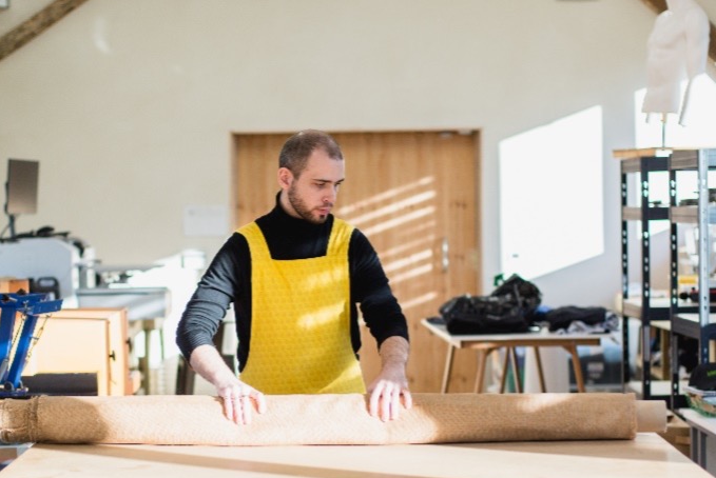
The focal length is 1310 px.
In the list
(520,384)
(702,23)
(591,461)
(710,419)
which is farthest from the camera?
(520,384)

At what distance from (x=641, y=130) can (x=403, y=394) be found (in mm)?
6668

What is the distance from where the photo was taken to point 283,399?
2.45m

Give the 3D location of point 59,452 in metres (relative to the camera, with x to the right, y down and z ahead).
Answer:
(-0.53, 0.38, 2.30)

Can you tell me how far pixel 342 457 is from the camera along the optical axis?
2278mm

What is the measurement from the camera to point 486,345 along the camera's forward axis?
20.3ft

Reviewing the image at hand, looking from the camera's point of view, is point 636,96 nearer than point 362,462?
No

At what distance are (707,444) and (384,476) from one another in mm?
2588

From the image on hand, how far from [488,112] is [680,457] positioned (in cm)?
667

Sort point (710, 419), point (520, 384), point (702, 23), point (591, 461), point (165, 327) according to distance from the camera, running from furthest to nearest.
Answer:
point (165, 327) > point (520, 384) > point (702, 23) > point (710, 419) > point (591, 461)

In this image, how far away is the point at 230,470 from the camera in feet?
7.07

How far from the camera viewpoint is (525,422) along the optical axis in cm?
241

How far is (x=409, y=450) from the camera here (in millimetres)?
2345

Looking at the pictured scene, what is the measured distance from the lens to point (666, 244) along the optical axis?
8.76 meters

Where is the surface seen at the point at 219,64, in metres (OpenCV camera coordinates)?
(-0.92, -1.16, 8.78)

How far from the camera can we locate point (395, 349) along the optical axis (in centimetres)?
281

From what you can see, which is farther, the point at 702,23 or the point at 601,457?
the point at 702,23

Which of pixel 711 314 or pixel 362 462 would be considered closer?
pixel 362 462

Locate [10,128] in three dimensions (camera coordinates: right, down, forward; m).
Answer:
(-2.33, -0.74, 8.74)

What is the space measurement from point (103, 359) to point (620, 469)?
3.64m

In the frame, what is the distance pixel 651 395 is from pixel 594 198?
12.5 feet

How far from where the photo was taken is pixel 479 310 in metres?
6.32

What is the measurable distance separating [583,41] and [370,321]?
6.20m
